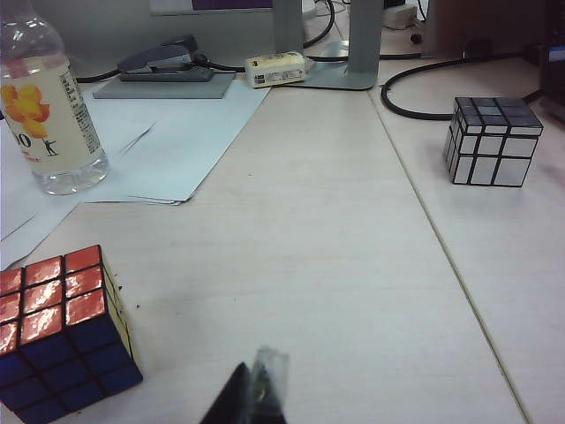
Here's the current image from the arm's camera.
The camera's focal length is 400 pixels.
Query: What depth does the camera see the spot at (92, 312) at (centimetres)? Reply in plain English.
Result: The z-distance from the camera to the spot at (92, 312) is 18.4 cm.
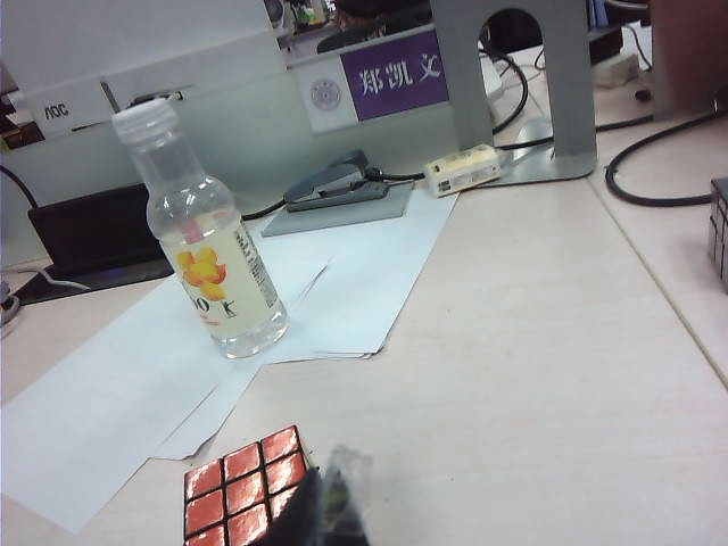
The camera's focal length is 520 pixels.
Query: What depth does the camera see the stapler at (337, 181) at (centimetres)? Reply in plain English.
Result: The z-distance from the camera to the stapler at (337, 181) is 63.2 cm.
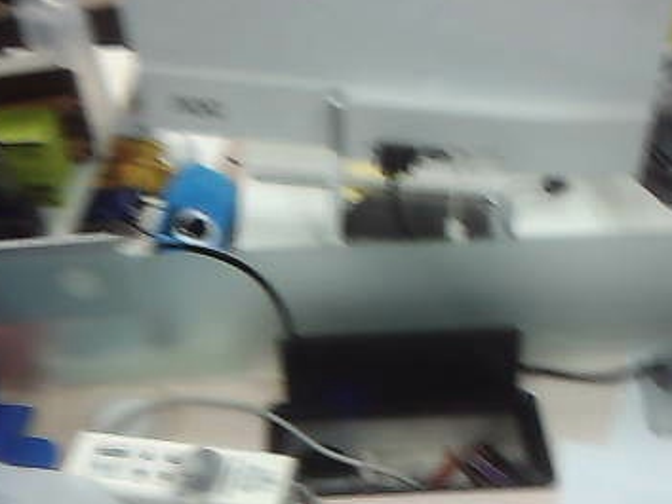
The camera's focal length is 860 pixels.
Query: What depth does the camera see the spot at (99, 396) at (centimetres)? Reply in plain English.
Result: The z-distance from the camera to the spot at (99, 396) is 86.0 cm.
